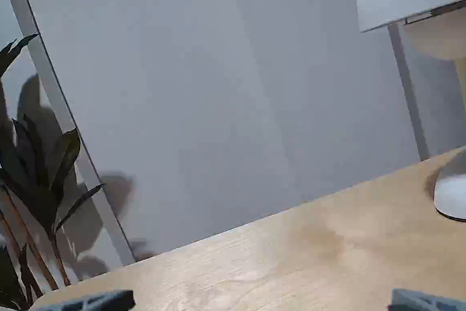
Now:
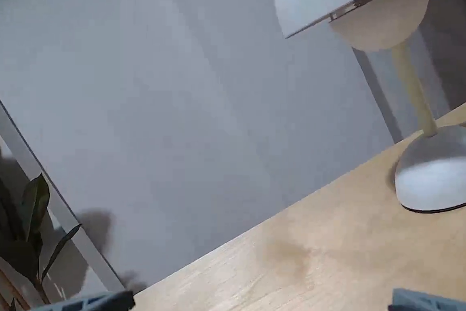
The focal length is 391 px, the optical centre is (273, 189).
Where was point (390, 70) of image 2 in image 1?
[429, 90]
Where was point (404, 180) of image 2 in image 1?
[445, 188]
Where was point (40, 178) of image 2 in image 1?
[73, 133]
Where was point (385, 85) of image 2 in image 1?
[421, 104]
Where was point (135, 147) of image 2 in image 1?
[169, 120]
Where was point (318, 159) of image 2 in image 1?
[343, 164]
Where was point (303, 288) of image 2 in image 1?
[335, 270]
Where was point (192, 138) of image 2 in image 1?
[225, 121]
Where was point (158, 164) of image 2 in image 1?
[187, 140]
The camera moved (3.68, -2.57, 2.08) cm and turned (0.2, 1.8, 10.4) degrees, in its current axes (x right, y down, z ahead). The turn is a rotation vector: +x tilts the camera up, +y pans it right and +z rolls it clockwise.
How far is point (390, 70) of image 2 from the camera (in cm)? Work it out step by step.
Same point in image 1: (429, 90)
Lens distortion: small
Without the rotation = (429, 90) rotated by (-0.2, -1.8, -10.4) degrees = (395, 67)
Parallax in x = 395 - 390 = 5 px, too small to triangulate
Depth by eye ~ 195.1 cm
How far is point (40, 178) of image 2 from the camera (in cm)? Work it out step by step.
Same point in image 1: (73, 133)
Lens distortion: too large to triangulate
Depth by eye ~ 123.9 cm
